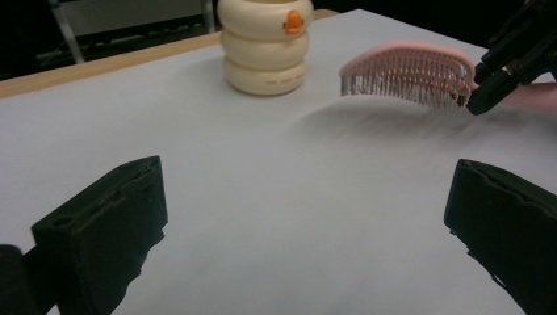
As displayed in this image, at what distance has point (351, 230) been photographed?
0.676 ft

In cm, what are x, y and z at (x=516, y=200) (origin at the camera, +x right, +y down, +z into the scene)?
(5.7, 1.0, 6.7)

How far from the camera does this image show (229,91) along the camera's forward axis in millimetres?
341

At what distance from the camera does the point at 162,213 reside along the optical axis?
8.5 centimetres

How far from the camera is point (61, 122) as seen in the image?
0.915ft

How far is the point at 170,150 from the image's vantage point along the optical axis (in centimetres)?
25.9

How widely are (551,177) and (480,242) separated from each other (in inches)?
10.50

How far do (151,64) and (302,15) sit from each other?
21.7 centimetres

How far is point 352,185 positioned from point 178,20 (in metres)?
2.110

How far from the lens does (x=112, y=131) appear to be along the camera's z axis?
0.895ft

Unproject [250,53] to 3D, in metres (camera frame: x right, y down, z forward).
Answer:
(-0.028, -0.109, 0.297)

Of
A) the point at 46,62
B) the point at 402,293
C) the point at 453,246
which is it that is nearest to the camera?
the point at 402,293

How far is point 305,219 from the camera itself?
0.210 meters

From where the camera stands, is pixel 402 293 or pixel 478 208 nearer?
pixel 478 208

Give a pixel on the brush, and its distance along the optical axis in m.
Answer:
[410, 72], 0.248 m

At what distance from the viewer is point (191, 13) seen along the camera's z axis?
1660 mm

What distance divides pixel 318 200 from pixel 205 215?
0.286 feet

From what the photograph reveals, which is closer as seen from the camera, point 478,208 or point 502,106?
point 478,208
